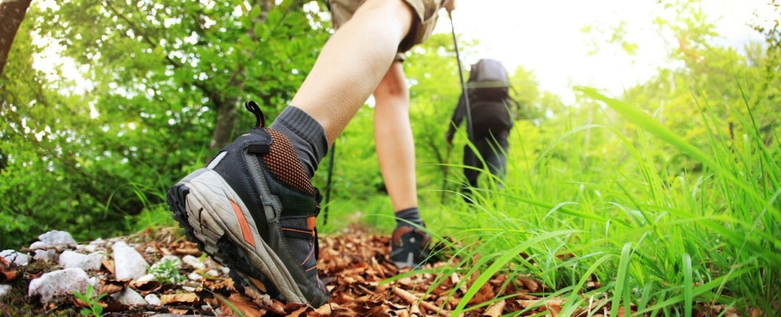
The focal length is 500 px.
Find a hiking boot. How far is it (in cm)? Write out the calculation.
Location: (255, 215)
Edge pixels: (222, 148), (299, 301)
Size in pixels = sqrt((299 - 222)^2 + (301 - 148)^2) = 171 px
Physical size ≈ 23.3 cm
Distance from the camera = focal length * physical size / size in pixels = 500 * 23.3 / 171 = 68.1 cm
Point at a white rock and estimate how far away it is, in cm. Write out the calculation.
Location: (58, 284)
Edge pixels: (27, 290), (88, 276)
Size in pixels = sqrt((88 - 27)^2 + (290 - 276)^2) = 63 px
Physical size ≈ 7.8 cm
Distance from the camera = focal length * physical size / size in pixels = 500 * 7.8 / 63 = 61.9 cm
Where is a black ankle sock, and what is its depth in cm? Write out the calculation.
Location: (303, 137)
Edge pixels: (285, 108), (319, 163)
Size in pixels = sqrt((319 - 285)^2 + (163 - 108)^2) = 65 px
Physical size ≈ 9.5 cm
Distance from the camera = focal length * physical size / size in pixels = 500 * 9.5 / 65 = 73.1 cm
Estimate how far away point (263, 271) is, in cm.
67.6
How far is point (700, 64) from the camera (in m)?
1.075
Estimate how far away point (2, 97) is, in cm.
81.6
